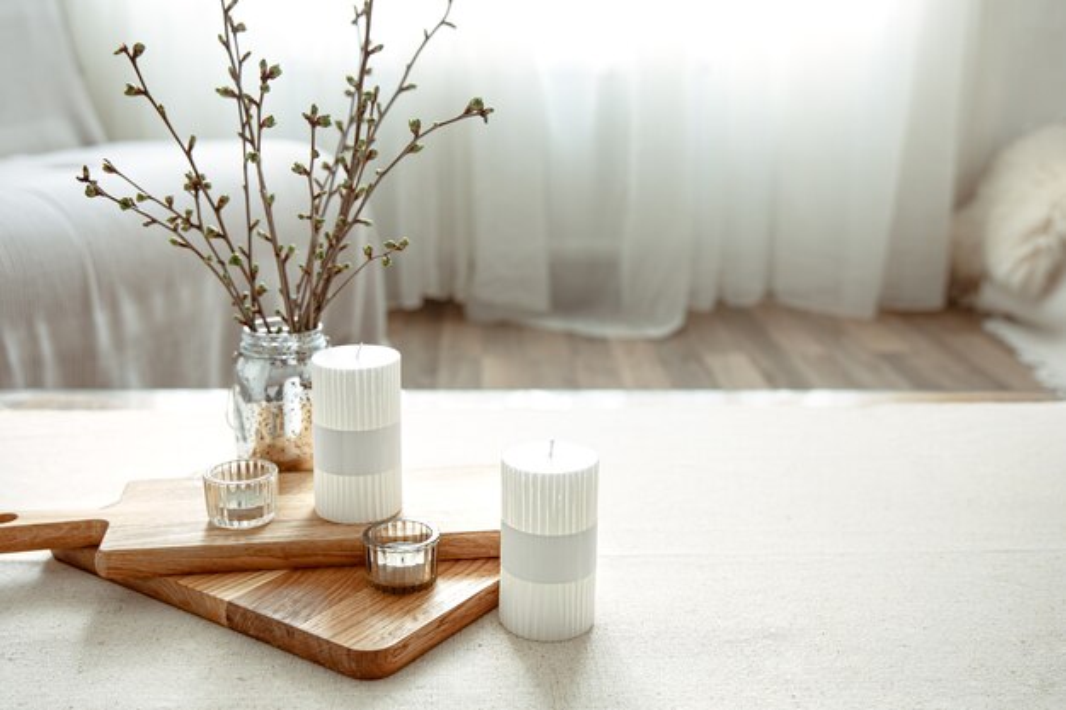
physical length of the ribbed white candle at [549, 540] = 0.15 m
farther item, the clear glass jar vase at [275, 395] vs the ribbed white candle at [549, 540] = The clear glass jar vase
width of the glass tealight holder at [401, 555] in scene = 0.06 m
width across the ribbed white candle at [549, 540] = 0.07 m
